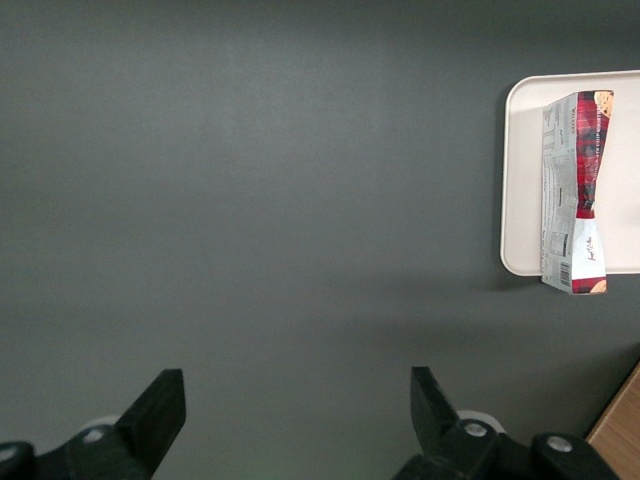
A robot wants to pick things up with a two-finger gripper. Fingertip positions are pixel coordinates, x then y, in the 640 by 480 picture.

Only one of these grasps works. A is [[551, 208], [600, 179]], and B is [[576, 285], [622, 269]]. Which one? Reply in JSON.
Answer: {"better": "A", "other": "finger_hits_object"}

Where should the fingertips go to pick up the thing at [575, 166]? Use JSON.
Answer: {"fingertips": [[552, 191], [601, 174]]}

